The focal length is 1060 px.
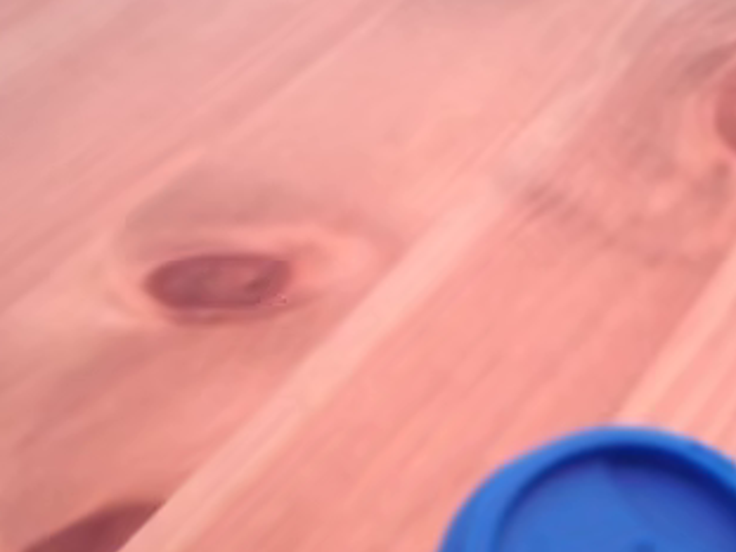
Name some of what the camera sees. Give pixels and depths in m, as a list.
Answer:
- reddish wooden desk (337, 159): 0.201 m

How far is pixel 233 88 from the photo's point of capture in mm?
218

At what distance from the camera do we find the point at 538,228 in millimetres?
184

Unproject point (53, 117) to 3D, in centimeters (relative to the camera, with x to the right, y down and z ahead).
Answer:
(-5.8, -2.9, 21.6)

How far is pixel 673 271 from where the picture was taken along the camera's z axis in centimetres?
17.4

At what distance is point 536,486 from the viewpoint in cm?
10.0

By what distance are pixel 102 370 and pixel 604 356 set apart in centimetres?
7.7

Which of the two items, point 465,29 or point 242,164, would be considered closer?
point 242,164

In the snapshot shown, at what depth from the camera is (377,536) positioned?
14.5 cm

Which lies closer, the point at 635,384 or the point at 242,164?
the point at 635,384

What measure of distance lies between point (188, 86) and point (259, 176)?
32 mm

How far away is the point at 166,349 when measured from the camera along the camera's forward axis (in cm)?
17.2

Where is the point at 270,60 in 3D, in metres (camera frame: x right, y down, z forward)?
(-0.019, -0.043, 0.224)

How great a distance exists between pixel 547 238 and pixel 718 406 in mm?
44

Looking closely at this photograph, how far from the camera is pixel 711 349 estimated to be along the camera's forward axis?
6.36 inches

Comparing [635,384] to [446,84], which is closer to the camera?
[635,384]

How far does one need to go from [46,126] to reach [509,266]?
9.4 cm

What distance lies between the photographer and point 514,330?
0.168 meters
